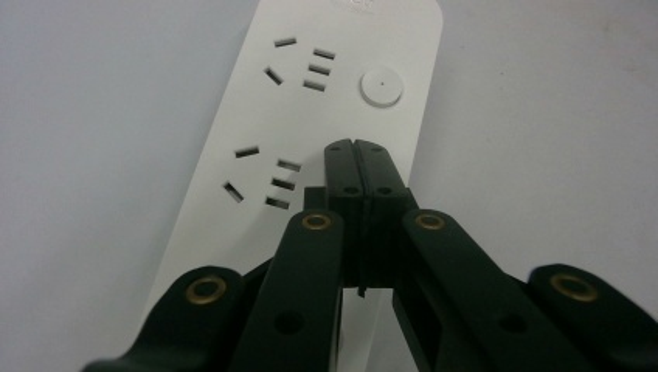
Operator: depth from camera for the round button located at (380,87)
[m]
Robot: 0.117 m
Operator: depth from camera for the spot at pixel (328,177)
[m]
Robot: 0.088 m
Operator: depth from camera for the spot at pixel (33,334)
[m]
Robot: 0.124 m
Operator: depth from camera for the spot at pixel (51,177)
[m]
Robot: 0.137 m
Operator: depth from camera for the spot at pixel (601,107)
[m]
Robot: 0.156 m
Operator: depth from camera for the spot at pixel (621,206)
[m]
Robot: 0.145 m
